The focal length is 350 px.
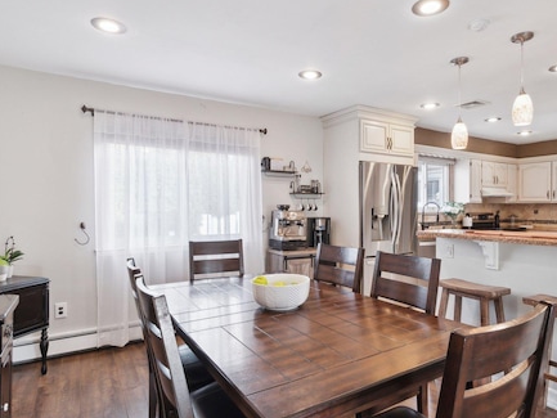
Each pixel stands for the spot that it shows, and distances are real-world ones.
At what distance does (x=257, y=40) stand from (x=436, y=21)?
1161 millimetres

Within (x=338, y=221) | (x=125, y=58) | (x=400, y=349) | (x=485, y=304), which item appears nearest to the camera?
(x=400, y=349)

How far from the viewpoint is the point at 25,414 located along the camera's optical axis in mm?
2280

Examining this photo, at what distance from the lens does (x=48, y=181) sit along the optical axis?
10.3 feet

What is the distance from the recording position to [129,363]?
9.81ft

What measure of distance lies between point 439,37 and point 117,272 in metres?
3.25

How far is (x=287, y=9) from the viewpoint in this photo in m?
2.07

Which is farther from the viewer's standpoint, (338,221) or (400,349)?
(338,221)

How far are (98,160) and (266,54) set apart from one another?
1.78m

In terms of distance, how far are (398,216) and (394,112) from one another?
4.11 feet

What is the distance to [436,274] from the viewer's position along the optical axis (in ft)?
5.46

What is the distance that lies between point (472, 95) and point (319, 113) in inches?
66.2

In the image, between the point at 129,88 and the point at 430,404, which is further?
the point at 129,88

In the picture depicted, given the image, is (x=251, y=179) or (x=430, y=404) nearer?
(x=430, y=404)

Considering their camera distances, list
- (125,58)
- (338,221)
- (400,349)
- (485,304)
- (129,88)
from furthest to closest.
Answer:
1. (338,221)
2. (129,88)
3. (125,58)
4. (485,304)
5. (400,349)

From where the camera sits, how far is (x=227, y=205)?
3.79 m

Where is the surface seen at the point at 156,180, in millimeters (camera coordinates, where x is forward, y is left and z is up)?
(3469, 1163, 270)

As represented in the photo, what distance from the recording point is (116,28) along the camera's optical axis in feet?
7.72

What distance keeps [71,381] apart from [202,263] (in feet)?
4.26

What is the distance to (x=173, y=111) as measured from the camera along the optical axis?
361 centimetres

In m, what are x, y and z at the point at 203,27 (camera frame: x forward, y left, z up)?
(2.30, 0.47, 1.16)

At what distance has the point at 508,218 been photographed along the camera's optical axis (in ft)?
20.2

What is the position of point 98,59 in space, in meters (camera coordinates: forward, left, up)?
(2.85, 1.39, 1.16)
